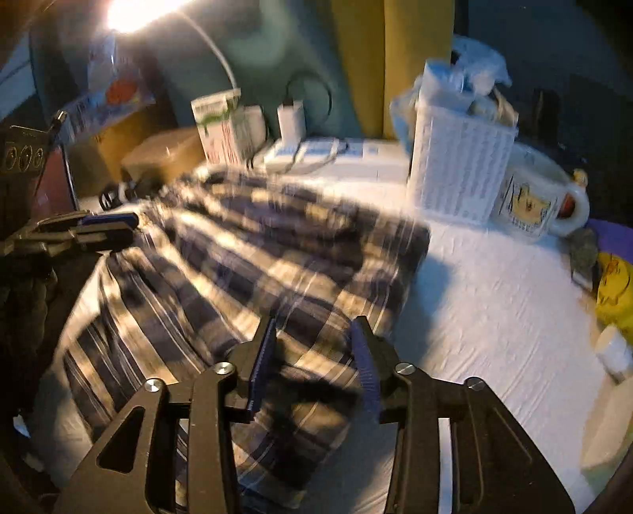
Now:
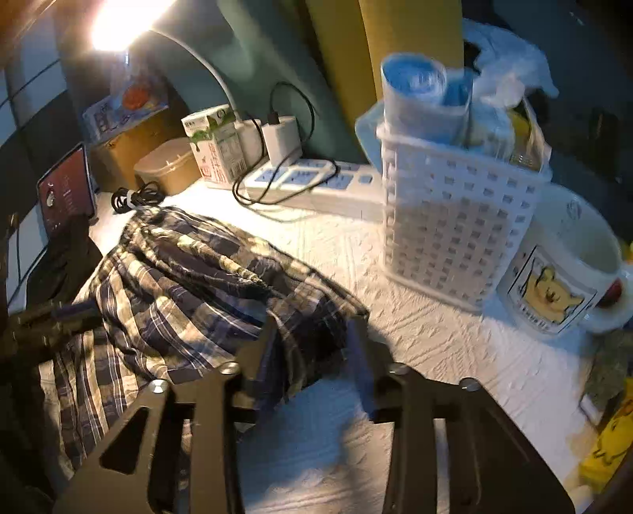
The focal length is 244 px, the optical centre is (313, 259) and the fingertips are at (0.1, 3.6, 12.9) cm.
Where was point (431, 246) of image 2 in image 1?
[450, 183]
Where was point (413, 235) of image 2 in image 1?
[438, 176]
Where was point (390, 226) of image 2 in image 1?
[421, 171]
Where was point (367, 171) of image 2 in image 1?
[374, 144]
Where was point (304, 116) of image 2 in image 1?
[317, 101]
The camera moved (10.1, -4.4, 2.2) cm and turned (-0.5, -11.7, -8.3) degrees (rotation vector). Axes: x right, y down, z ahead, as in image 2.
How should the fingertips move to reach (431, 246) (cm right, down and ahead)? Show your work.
In image 1: (450, 183)
Lens distortion: too large to triangulate
Depth by eye ≈ 14.2 cm
Right of the camera ≈ 7.5 cm
Down from the camera ≈ -0.8 cm
From the fingertips = (right, down, depth) − fingertips = (7.5, -0.8, 14.2) − (0.1, 3.6, 12.9) = (7.4, -4.4, 1.3) cm
Would closing now pinch that exact spot? no
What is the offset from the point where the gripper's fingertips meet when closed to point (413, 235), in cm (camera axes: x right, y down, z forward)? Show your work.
In image 1: (438, 176)
Lens distortion: too large to triangulate
Depth by eye ≈ 14.5 cm
Right of the camera ≈ 6.3 cm
Down from the camera ≈ -1.6 cm
From the fingertips = (right, down, depth) − fingertips = (6.3, -1.6, 14.5) − (0.1, 3.6, 12.9) = (6.2, -5.2, 1.6) cm
Would closing now pinch that exact spot? no
